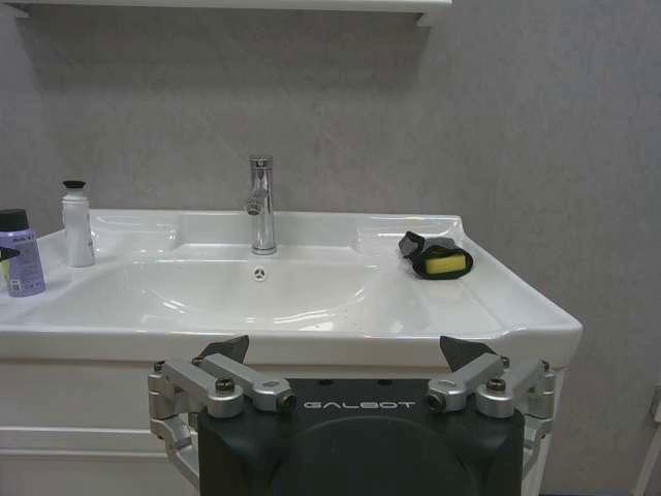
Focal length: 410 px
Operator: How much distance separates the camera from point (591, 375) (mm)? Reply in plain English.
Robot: Point (591, 375) lies at roughly 965mm from the camera.
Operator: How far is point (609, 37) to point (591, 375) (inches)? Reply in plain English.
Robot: A straight line from point (609, 37) to point (591, 375) would be 29.2in long.
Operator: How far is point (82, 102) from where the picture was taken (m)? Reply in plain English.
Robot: The distance from the camera to point (82, 102) is 0.795m.
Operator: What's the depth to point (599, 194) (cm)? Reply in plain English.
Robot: In this image, the depth of point (599, 194) is roughly 84.4cm.
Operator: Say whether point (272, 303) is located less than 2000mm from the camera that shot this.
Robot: Yes
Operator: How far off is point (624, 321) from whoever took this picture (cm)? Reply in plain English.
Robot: In camera coordinates, point (624, 321) has a depth of 92.4cm.
